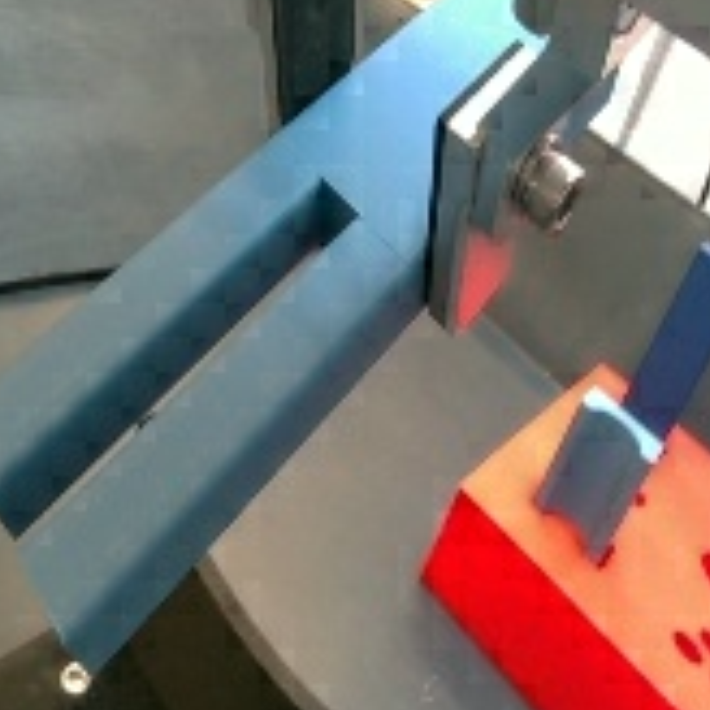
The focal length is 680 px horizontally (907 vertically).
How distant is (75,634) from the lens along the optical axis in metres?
0.10

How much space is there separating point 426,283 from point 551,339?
0.48 metres

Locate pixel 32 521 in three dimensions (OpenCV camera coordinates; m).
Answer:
(-0.052, 0.020, 0.109)

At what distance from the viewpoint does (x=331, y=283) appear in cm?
12.0

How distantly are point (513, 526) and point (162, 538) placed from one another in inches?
9.78

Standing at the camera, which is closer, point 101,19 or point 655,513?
point 655,513

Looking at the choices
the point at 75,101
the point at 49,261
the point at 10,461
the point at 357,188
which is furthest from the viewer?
the point at 75,101

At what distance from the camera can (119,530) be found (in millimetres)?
100

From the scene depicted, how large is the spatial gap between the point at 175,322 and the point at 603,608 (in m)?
0.26

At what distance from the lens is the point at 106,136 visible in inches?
16.66

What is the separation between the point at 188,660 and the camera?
0.756 ft

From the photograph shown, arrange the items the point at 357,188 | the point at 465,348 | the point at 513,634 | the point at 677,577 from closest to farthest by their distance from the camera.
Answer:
1. the point at 357,188
2. the point at 513,634
3. the point at 677,577
4. the point at 465,348

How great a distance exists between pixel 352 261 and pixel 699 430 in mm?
484

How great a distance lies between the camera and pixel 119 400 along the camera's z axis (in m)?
0.11

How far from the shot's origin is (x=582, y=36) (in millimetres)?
101

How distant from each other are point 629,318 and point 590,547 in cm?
26.2

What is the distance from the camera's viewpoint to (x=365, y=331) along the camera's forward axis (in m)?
0.12

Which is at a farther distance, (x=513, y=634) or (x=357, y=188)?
(x=513, y=634)

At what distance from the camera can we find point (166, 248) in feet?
0.40

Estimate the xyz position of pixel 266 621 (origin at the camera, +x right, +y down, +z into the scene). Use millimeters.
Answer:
(-39, 87, 296)

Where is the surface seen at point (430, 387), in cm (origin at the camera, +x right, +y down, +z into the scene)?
(5.5, 1.7, 48.9)

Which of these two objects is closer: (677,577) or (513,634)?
(513,634)

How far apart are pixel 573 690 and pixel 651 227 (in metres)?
0.33
